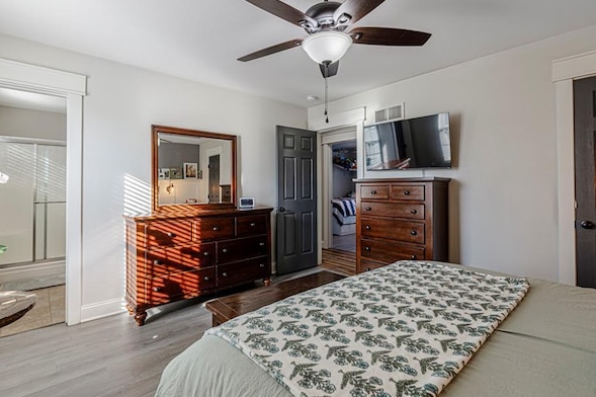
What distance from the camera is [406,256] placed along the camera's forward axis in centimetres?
299

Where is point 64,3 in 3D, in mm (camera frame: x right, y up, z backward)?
(-1608, 1340, -1939)

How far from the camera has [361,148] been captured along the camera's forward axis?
155 inches

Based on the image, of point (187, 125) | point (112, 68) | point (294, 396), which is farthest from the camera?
point (187, 125)

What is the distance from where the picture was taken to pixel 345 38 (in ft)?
5.48

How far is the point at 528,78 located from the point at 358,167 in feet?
6.38

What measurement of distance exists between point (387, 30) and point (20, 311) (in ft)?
7.86

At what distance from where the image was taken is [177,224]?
2847mm

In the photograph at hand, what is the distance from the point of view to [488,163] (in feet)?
9.55

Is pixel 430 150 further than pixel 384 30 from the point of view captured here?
Yes

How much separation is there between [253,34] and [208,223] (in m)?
1.84

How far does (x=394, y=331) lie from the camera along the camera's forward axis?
1013 millimetres

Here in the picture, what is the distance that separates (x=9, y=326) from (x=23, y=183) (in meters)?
2.38

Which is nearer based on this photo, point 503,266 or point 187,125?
point 503,266

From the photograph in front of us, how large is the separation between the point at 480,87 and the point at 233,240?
3002mm

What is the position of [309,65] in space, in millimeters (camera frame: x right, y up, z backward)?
(112, 1379, -3003)

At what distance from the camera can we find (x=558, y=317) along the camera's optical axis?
3.78 feet

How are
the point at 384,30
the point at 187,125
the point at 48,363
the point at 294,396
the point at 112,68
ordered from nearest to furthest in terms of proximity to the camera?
the point at 294,396 < the point at 384,30 < the point at 48,363 < the point at 112,68 < the point at 187,125

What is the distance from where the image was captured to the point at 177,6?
1.99 meters

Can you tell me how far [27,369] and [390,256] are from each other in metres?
3.10

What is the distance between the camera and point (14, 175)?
394 centimetres

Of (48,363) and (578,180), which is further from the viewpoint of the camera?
(578,180)

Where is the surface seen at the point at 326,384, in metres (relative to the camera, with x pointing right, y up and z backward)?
(0.07, -0.47, -0.74)
